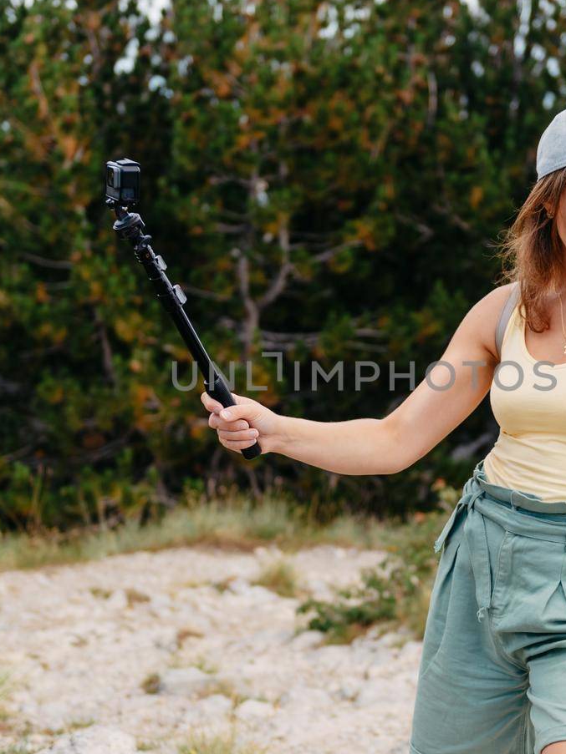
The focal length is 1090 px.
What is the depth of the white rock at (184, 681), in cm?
511.3
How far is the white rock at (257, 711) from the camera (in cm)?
478.9
